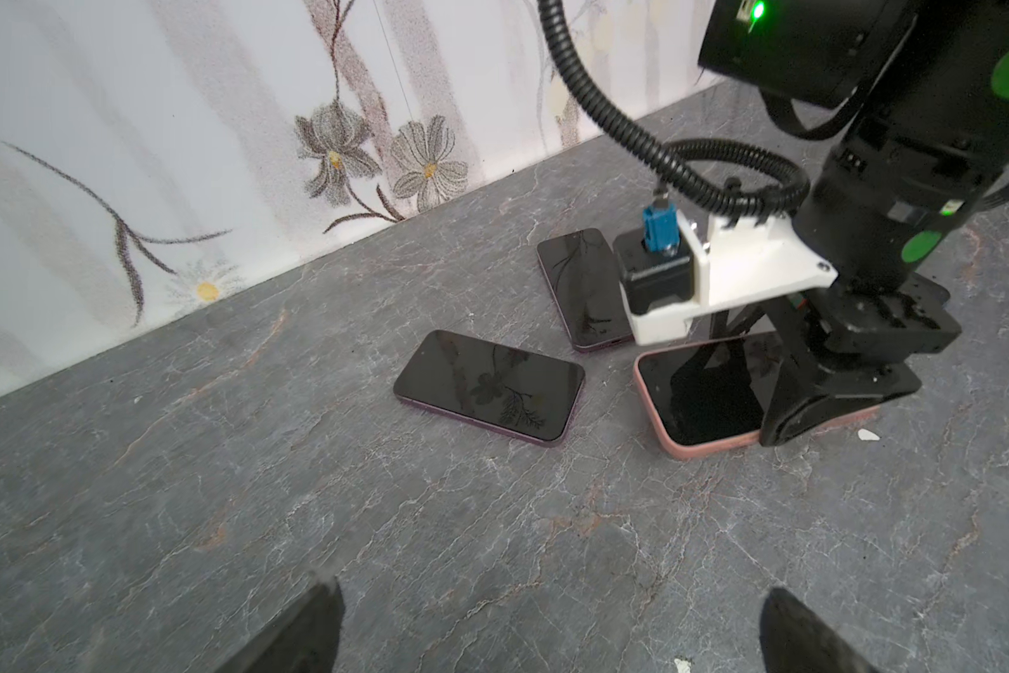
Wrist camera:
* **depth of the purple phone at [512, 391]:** 32.9 centimeters
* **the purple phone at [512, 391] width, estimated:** 6.9 centimeters
